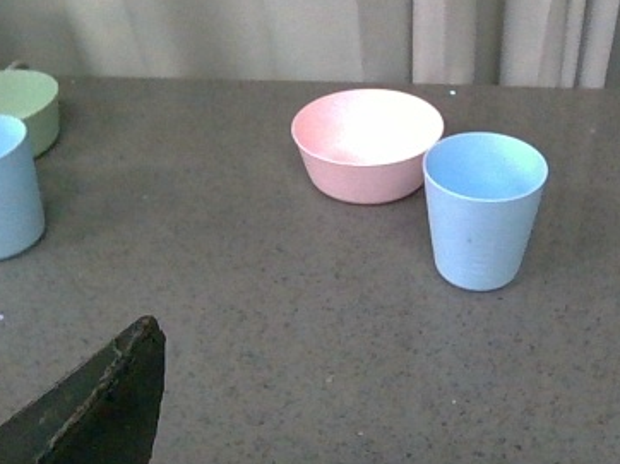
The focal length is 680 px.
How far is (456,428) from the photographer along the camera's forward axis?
366mm

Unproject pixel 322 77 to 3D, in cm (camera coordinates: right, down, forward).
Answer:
(1.4, -16.6, 72.6)

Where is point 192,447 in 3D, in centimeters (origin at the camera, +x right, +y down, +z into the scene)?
(-6.0, 11.2, 37.4)

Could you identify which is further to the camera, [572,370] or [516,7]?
[516,7]

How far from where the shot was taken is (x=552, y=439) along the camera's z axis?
1.160 feet

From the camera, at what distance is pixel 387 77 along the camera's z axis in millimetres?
709

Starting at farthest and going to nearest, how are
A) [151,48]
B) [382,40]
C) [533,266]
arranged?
[151,48] → [382,40] → [533,266]

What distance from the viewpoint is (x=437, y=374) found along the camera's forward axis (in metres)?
0.396

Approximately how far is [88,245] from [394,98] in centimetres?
27.4

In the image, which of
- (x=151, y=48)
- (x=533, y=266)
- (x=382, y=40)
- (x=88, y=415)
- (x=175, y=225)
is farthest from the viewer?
(x=151, y=48)

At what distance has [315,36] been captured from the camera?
69.5 centimetres

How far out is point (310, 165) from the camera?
1.751 ft

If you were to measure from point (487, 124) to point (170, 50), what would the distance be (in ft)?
1.150

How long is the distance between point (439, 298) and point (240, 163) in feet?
0.773

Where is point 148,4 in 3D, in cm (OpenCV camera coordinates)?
(-16.5, -23.4, 70.4)

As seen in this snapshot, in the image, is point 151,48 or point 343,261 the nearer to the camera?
point 343,261

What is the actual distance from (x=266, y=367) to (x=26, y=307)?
0.174 meters

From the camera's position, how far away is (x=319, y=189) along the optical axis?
0.555 m

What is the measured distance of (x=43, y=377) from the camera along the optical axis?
42.3 centimetres

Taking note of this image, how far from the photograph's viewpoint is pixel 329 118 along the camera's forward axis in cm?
58.9

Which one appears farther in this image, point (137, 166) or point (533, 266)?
point (137, 166)

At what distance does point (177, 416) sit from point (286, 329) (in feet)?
0.272

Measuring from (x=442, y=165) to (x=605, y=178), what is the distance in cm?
18.3
